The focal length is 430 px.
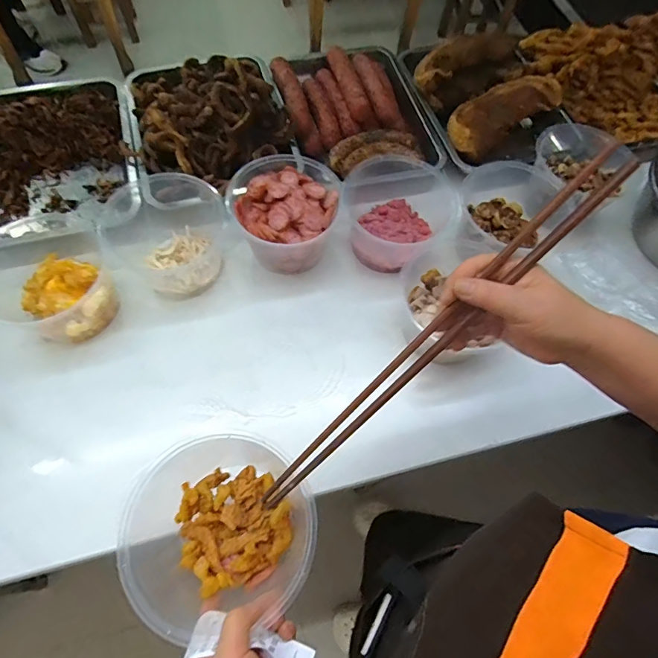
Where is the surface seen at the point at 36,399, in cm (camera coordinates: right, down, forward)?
(-39.8, 9.6, 58.3)

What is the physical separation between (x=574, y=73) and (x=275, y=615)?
1049mm

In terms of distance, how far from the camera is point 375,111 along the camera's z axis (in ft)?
2.628

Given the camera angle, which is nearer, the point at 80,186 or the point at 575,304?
the point at 575,304

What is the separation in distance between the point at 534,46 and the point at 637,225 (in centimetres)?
46.7

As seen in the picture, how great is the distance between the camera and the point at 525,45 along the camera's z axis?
0.913m

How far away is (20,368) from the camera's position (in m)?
0.588

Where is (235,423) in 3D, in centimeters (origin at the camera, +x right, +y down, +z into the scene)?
(-12.9, 13.0, 59.1)

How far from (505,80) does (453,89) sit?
127 mm

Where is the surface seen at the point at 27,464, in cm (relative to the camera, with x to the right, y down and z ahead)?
(-39.3, 17.7, 55.8)

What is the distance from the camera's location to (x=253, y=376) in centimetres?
62.0

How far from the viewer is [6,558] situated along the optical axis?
509 mm

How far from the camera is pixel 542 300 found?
33.2 centimetres

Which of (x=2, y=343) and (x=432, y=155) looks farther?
(x=432, y=155)

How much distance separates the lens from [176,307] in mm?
643

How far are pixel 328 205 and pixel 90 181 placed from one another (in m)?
0.434

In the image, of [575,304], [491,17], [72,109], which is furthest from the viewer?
[491,17]

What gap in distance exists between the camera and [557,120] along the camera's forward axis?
835 mm

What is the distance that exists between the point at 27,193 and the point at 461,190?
0.763 metres

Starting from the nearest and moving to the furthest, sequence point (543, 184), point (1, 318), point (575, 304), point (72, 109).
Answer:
point (575, 304)
point (1, 318)
point (543, 184)
point (72, 109)

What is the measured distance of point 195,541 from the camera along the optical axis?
1.477 ft

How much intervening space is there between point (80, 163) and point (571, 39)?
98.7cm

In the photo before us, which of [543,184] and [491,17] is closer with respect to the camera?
[543,184]
